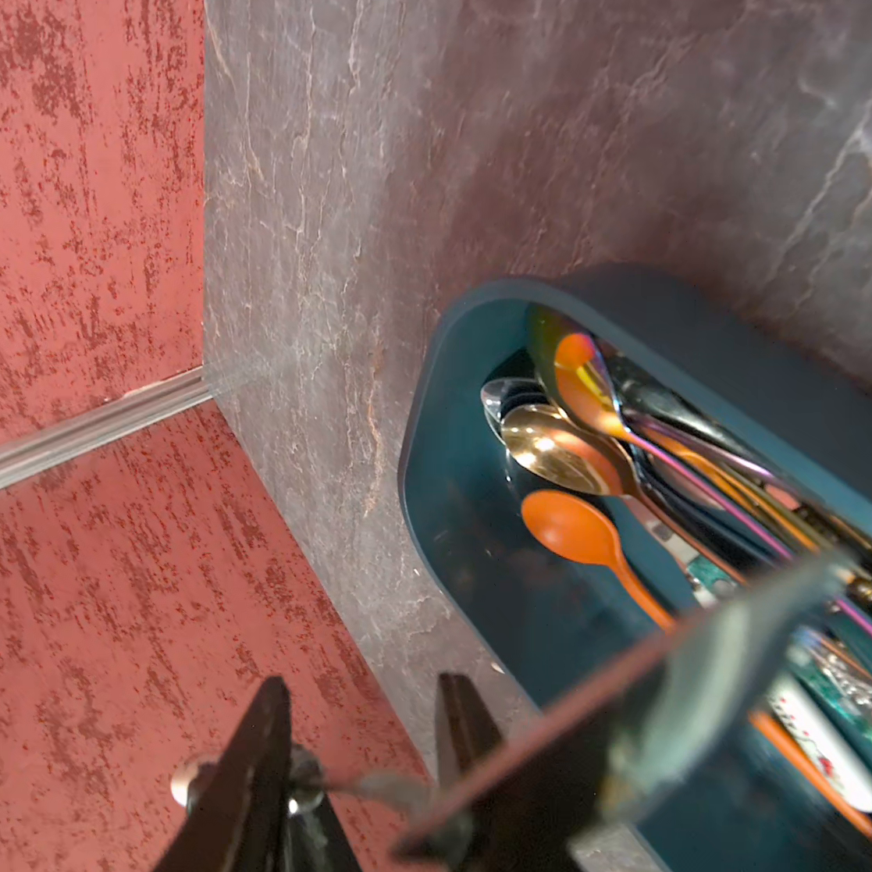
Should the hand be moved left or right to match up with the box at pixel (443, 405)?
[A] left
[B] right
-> [B] right
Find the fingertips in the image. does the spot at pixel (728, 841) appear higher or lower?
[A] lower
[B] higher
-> [A] lower
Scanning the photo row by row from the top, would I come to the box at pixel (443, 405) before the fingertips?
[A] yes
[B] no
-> [A] yes
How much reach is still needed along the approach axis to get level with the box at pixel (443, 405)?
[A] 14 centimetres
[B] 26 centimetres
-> [A] 14 centimetres
